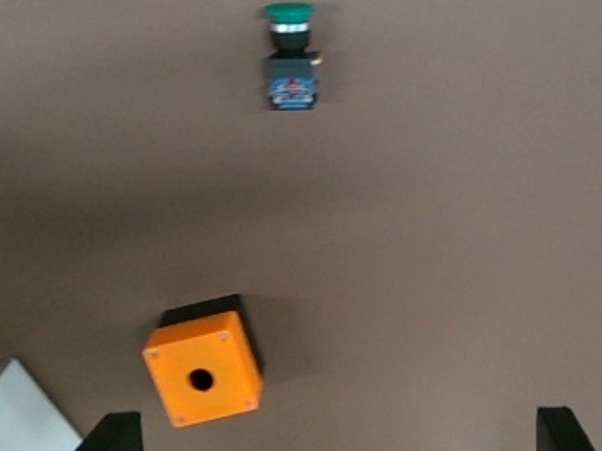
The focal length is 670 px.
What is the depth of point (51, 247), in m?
0.569
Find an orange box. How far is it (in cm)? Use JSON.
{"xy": [201, 355], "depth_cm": 53.6}
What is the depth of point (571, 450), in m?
0.128
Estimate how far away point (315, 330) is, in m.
0.606
